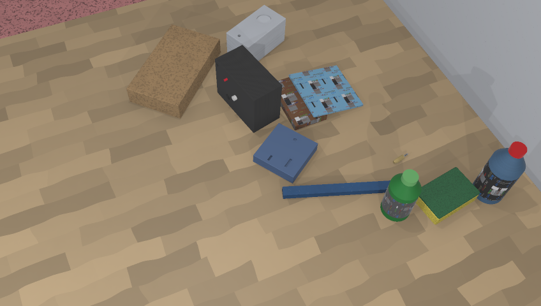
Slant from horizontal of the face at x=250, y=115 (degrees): 90°
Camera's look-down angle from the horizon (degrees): 56°
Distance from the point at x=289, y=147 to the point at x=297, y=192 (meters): 0.11 m
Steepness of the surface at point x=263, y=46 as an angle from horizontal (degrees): 90°
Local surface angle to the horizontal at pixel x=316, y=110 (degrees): 9°
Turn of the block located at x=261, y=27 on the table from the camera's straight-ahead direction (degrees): 39°
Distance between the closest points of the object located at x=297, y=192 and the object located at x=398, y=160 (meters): 0.05 m
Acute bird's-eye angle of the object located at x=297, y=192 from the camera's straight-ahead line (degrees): 82°
